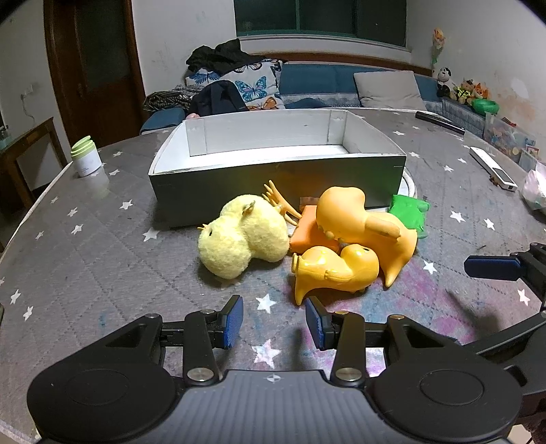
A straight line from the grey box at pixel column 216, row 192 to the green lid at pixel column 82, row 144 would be 0.413 metres long.
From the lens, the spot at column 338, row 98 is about 1.755 metres away.
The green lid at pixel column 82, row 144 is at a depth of 0.397 metres.
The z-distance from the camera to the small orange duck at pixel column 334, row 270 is 0.180 metres.
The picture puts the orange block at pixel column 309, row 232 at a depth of 0.229 metres.
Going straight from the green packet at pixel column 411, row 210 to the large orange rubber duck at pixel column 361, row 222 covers 0.090 metres.
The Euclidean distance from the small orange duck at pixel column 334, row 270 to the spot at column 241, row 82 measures 1.626 metres.
